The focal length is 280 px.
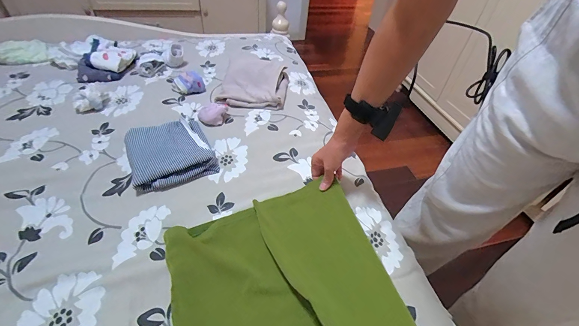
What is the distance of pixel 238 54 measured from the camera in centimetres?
105.5

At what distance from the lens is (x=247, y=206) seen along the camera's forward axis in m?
0.606

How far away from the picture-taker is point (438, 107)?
5.132 feet

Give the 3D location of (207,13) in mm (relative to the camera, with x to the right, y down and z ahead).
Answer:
(-548, -990, 1879)

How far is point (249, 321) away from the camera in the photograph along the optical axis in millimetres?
435

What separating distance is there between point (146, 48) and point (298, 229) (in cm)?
89.9

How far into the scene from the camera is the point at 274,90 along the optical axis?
0.847m

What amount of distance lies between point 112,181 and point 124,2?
4.343 ft

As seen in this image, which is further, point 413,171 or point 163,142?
point 413,171

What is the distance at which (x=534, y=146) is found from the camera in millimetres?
445

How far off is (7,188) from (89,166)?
5.66 inches

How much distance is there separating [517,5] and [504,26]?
0.082 metres

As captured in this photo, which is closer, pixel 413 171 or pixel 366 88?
pixel 366 88

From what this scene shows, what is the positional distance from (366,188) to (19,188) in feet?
2.402

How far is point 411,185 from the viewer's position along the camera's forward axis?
1.443 metres

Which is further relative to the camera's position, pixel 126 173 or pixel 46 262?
pixel 126 173

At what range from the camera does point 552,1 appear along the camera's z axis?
396 millimetres

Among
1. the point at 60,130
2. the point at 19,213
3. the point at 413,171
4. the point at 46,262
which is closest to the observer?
the point at 46,262

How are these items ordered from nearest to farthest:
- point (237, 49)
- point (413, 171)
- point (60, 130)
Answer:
1. point (60, 130)
2. point (237, 49)
3. point (413, 171)

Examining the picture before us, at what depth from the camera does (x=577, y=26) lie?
0.346m

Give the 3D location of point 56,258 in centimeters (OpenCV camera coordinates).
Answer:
(-40.6, 16.7, 49.3)

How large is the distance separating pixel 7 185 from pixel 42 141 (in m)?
0.133

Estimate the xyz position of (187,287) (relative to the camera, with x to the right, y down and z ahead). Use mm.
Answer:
(-167, 203, 463)
